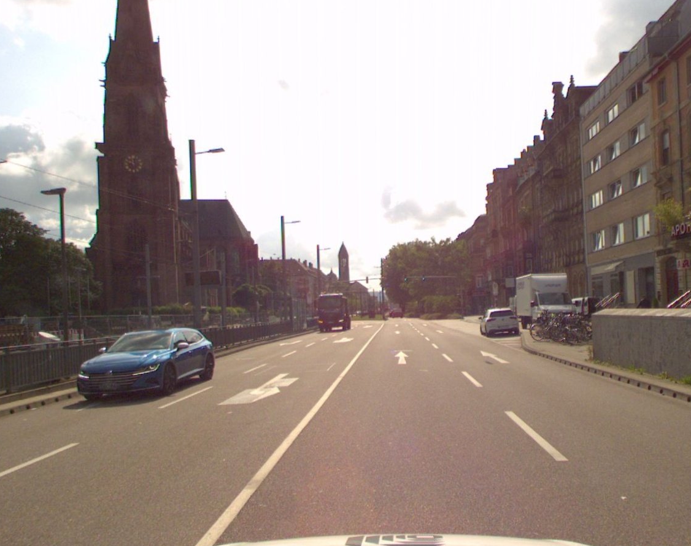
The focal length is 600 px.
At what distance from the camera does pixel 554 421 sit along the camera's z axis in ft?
26.1

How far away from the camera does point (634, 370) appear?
12667 millimetres

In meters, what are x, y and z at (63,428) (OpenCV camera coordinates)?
(-4.48, 2.48, 9.72)

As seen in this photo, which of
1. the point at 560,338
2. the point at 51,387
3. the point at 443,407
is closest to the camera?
the point at 443,407

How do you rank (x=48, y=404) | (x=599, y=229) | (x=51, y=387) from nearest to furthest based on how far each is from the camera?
(x=48, y=404) → (x=51, y=387) → (x=599, y=229)

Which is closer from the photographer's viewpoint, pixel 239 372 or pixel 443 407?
pixel 443 407

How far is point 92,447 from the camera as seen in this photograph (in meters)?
7.90

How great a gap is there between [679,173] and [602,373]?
24.8m

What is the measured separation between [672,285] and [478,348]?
1757 centimetres

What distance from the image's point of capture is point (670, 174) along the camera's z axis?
1326 inches

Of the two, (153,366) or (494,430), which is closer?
(494,430)

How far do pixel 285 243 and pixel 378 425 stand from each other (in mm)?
38651

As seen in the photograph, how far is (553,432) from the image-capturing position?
7.34 m

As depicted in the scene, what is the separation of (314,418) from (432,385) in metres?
4.09

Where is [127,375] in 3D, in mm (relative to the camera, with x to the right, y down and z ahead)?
(-4815, 2284, 13537)

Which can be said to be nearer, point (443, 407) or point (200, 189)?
point (443, 407)

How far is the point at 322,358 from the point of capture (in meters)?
21.2

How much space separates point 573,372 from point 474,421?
726 cm

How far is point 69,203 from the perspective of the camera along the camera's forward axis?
16.5 meters

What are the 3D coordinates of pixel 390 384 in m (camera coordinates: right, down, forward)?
(0.99, 2.39, 12.69)

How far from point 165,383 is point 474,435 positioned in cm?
869

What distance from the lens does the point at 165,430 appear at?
8.77m

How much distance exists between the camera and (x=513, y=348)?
23.7 m
